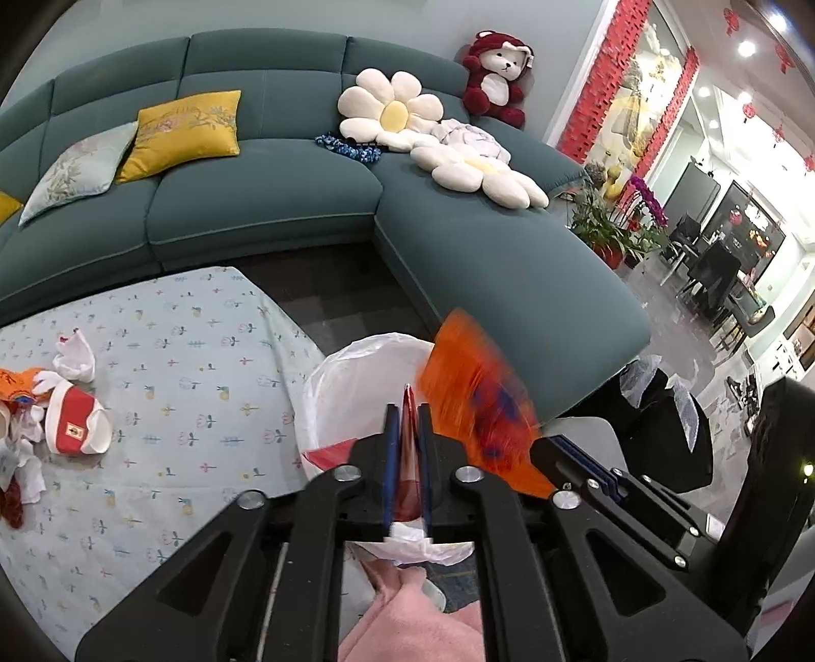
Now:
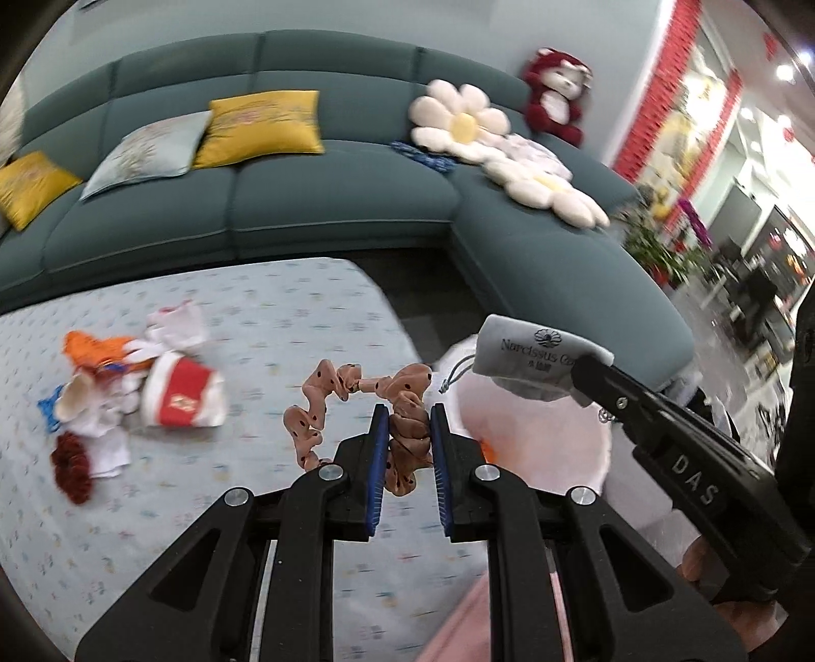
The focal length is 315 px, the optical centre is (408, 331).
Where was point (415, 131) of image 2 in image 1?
[343, 123]
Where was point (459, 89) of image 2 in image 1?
[391, 77]
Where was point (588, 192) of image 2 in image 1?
[528, 173]
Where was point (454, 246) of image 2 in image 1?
[378, 239]
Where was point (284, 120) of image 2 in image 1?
[203, 124]
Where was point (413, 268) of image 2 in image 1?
[344, 265]
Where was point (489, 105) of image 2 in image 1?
[423, 91]
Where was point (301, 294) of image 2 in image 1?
[183, 309]
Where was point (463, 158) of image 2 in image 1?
[391, 147]
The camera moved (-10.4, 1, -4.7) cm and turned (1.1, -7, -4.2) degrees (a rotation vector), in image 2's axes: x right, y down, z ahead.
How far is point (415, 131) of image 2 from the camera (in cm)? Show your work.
Match in image 1: (343, 123)
Lens distortion: too large to triangulate
Depth: about 112.9 cm
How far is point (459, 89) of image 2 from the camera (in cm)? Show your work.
Match in image 1: (391, 77)
Lens distortion: too large to triangulate
Depth: about 115.1 cm
